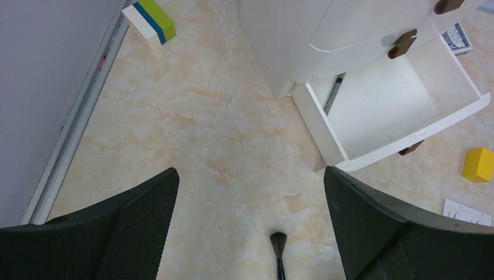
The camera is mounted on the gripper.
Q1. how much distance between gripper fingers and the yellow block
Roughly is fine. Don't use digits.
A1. Four hundred thirty-five millimetres.

